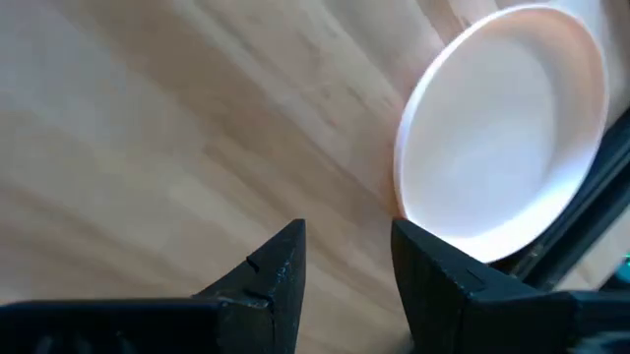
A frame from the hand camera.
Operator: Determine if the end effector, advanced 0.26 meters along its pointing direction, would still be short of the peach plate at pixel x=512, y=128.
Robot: nope
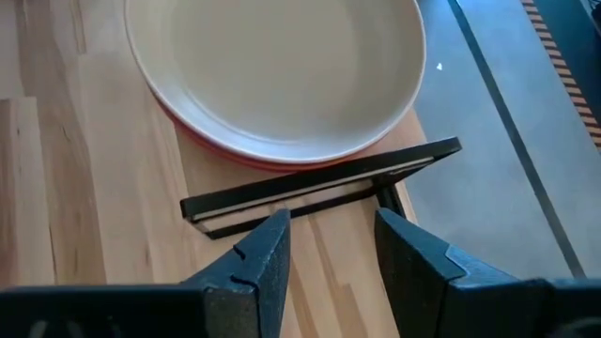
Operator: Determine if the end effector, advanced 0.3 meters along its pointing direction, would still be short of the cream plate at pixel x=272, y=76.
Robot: nope
